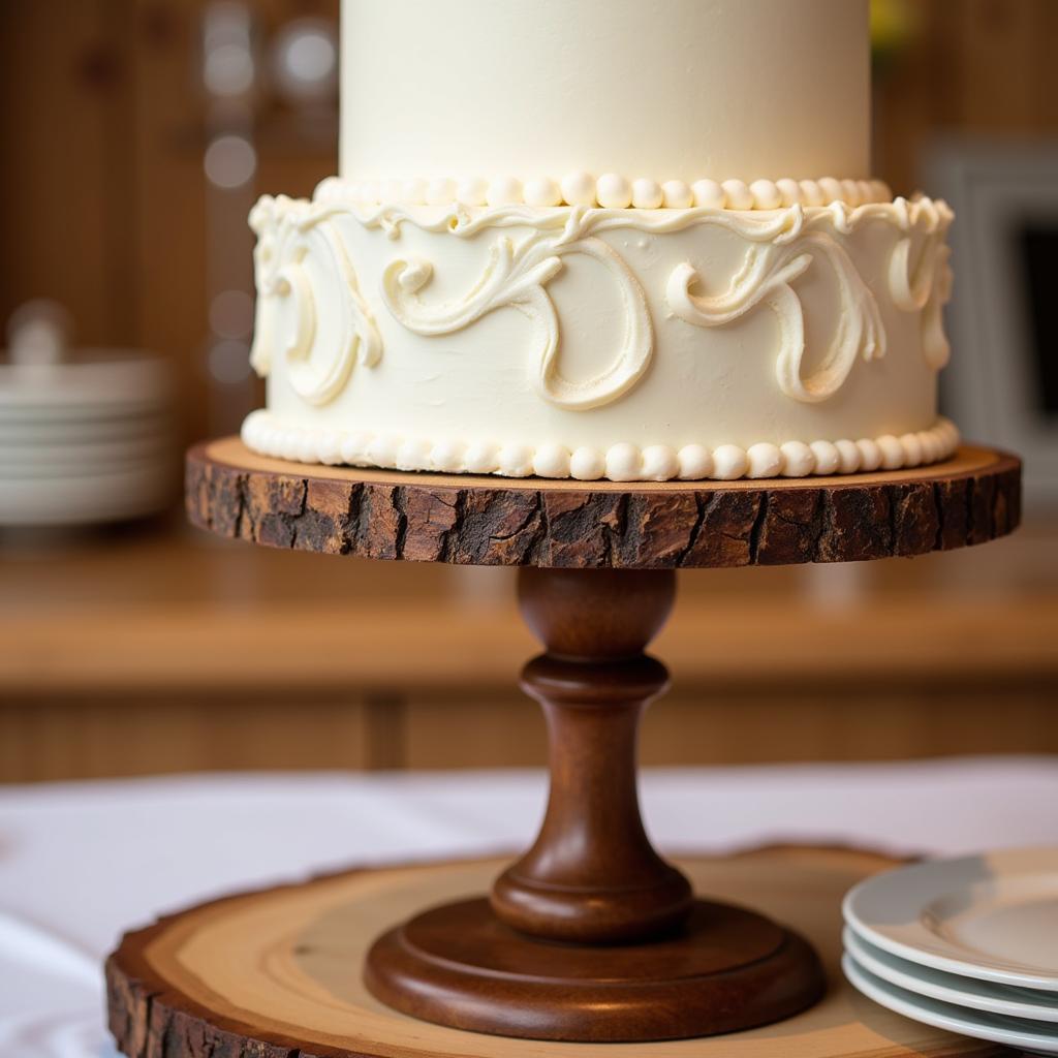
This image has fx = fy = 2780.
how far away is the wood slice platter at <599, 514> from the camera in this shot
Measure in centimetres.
101.6 cm.
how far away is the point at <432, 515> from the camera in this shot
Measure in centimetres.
103.0 cm.
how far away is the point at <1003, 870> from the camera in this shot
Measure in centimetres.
120.0 cm.
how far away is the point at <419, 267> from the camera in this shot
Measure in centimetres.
107.0 cm.
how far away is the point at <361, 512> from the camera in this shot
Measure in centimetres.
104.7 cm.
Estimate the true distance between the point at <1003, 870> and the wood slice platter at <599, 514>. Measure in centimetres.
30.0 cm.
